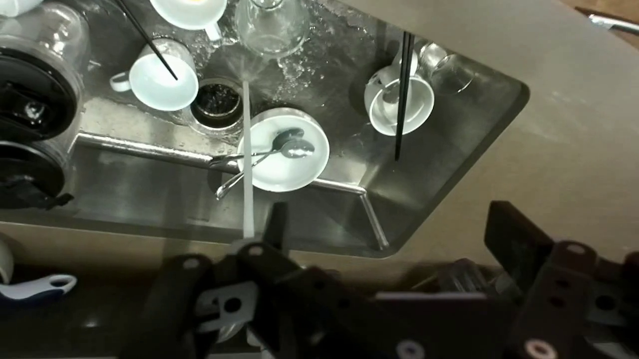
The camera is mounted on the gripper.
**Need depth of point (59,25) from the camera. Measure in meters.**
0.404 m.

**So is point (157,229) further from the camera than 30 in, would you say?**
No.

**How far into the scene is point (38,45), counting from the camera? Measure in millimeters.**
372 mm.

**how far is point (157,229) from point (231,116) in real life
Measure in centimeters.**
21.4 cm.

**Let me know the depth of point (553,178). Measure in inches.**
24.6 in.

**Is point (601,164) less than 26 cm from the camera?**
No.

